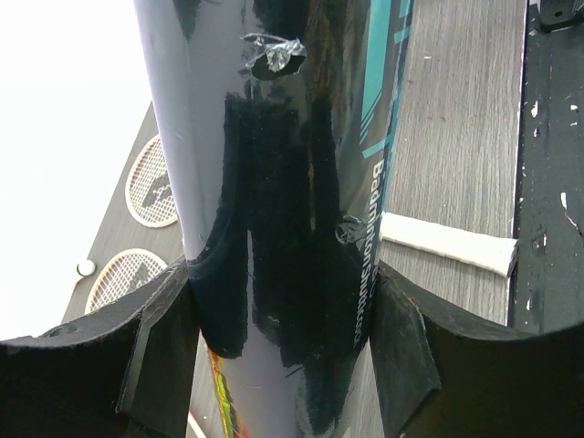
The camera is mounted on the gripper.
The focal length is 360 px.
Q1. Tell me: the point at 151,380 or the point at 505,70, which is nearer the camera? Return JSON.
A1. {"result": "point at 151,380"}

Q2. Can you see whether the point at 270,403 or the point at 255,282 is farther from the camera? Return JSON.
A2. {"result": "point at 270,403"}

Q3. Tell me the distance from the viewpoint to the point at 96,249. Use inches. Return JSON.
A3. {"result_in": 26.7}

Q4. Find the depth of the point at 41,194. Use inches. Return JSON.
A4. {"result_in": 25.5}

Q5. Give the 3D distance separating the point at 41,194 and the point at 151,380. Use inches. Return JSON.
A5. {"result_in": 27.9}

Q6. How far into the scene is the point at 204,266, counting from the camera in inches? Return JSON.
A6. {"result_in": 4.1}

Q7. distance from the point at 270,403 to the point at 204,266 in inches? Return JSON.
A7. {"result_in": 2.2}

